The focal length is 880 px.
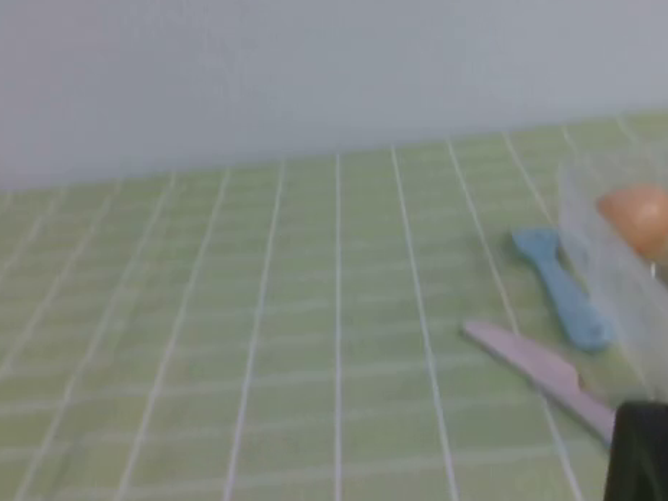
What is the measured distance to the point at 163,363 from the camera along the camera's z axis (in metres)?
0.486

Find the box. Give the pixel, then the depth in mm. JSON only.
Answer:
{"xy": [618, 285], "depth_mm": 422}

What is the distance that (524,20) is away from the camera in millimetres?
719

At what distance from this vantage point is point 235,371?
467 millimetres

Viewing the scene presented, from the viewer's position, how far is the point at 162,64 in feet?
2.404

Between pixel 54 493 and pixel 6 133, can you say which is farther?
pixel 6 133

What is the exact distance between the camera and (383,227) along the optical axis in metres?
0.612

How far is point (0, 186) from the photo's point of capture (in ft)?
2.568

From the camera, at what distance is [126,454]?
0.415 meters

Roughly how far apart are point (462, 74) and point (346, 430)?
42.0cm

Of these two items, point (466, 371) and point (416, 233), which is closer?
point (466, 371)

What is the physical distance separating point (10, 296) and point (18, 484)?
21.6 centimetres

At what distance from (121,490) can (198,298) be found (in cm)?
17.9

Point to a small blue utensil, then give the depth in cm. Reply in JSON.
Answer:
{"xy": [566, 303], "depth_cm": 46.8}

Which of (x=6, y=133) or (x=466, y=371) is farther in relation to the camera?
(x=6, y=133)

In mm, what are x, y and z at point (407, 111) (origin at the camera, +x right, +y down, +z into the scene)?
(63, -119, 757)

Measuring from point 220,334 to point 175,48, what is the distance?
1.023ft

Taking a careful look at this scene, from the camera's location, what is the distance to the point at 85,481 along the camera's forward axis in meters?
0.401

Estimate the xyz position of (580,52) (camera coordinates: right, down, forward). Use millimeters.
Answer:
(205, -164, 734)
